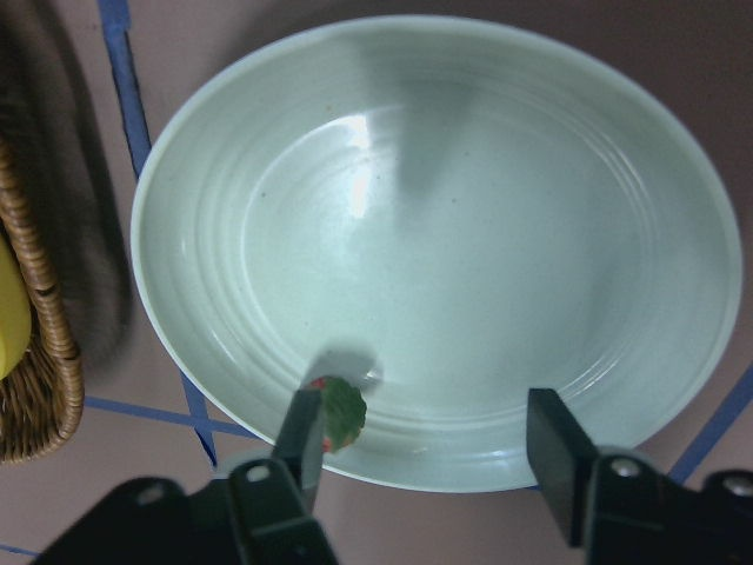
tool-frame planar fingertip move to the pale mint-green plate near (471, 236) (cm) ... right 2 and up 5
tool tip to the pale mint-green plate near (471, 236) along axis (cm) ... 4
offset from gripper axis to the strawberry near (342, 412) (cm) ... left 3 and down 3
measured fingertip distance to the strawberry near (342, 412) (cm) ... 7
